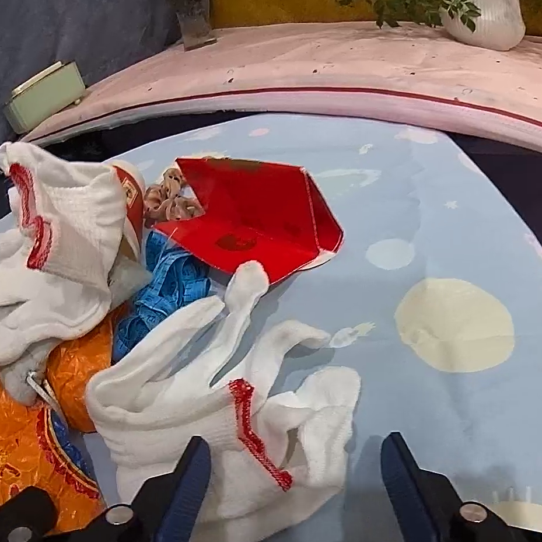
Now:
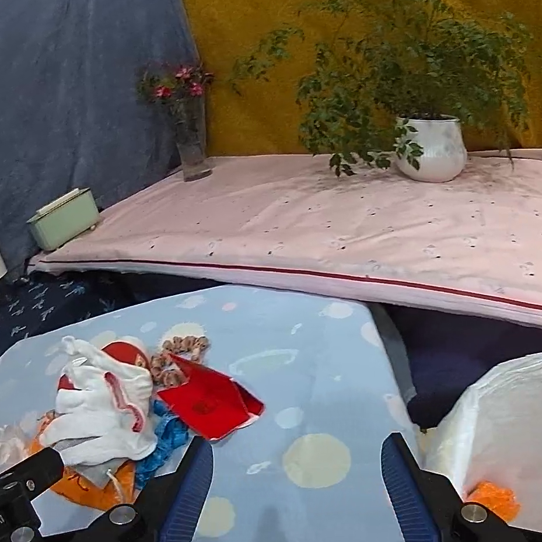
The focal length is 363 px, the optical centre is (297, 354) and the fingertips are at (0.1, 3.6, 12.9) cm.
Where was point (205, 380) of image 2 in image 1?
[240, 193]
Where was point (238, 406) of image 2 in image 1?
[302, 230]
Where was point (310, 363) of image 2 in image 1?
[402, 184]
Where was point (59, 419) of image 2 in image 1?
out of view
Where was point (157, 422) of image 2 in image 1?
[153, 268]
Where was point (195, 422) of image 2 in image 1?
[222, 262]
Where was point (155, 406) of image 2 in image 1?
[150, 243]
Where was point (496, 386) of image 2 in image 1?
out of view
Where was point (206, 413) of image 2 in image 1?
[241, 249]
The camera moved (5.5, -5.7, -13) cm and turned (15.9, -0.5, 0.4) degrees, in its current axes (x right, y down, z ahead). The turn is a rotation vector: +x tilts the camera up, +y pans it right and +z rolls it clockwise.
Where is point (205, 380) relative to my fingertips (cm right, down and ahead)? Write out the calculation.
Same point in image 1: (240, 193)
Lens distortion: too large to triangulate
Depth by eye ≈ 32.2 cm
Right of the camera ≈ -8.4 cm
Down from the camera ≈ 2.3 cm
From the fingertips = (right, down, depth) − fingertips = (-8.4, 2.3, 32.2) − (0.1, 3.6, 12.9) = (-8.5, -1.3, 19.3) cm
Between the fingers? no
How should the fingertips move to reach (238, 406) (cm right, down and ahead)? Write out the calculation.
Same point in image 1: (302, 230)
Lens distortion: small
Corrected for the turn = (302, 230) rotated by (-15.9, 0.5, -0.4) degrees = (304, 335)
Disparity in y = 335 − 406 = -71 px
Pixels from centre = 335 − 354 = -19 px
Depth = (focal length × move down − pixels from centre × move ahead) ÷ disparity = (363 × (-5.7) − (-19) × (-13)) ÷ (-71) = (-2069.1 − 247) ÷ (-71) = -2316.1 ÷ (-71) = 32.6 cm
Right of the camera = (x − centre x) × depth ÷ focal length = (238 − 297) × 32.6 ÷ 363 = -5.3 cm
Down from the camera = (y − centre y) × depth ÷ focal length = (406 − 354) × 32.6 ÷ 363 = 4.7 cm
From the fingertips = (right, down, depth) − fingertips = (-5.3, 4.7, 32.6) − (0.1, 3.6, 12.9) = (-5.4, 1.1, 19.7) cm
Between the fingers? no
